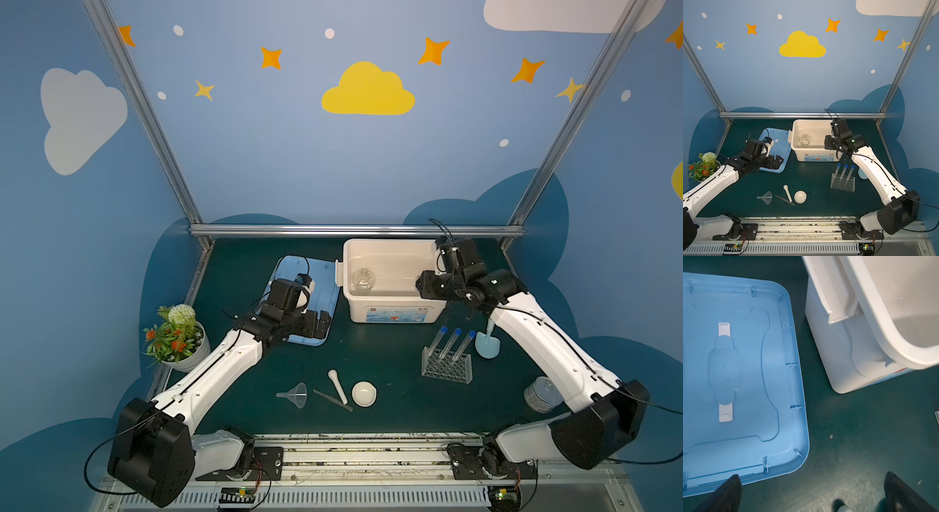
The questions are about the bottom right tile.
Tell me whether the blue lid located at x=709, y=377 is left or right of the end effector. From what I can see, left.
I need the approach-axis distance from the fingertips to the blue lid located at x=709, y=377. Still 5.9 in.
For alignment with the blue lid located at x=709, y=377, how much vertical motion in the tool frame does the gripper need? It's 0.5 in up.
